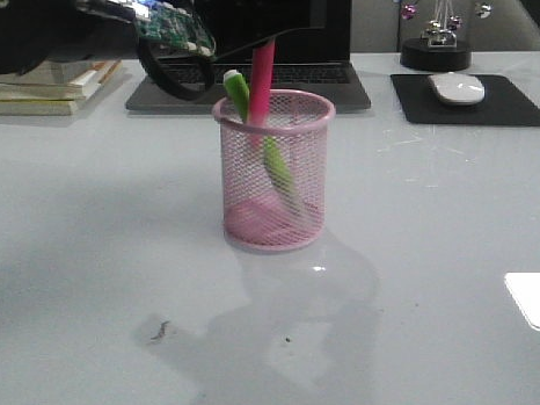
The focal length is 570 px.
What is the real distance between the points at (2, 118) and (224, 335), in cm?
49.0
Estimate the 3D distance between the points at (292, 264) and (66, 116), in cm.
40.6
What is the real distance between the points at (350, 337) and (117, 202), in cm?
24.8
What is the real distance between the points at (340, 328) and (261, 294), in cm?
6.0
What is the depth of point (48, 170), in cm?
56.3
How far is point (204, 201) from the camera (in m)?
0.50
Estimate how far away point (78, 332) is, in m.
0.35
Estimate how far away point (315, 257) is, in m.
0.42
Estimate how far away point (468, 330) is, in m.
0.35
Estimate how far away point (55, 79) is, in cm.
68.1
